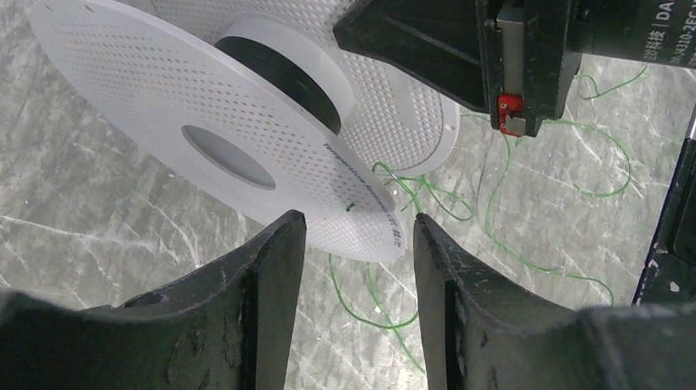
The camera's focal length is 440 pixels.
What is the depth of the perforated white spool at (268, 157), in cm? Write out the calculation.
True span ≈ 17.4 cm
Edge pixels: (37, 3), (403, 247)
Apparent span = √((403 − 37)² + (247 − 3)²) = 440 px
Distance = focal length × true span / apparent span = 440 × 17.4 / 440 = 17.4 cm
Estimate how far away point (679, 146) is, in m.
0.44
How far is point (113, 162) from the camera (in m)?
0.34
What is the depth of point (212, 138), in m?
0.21
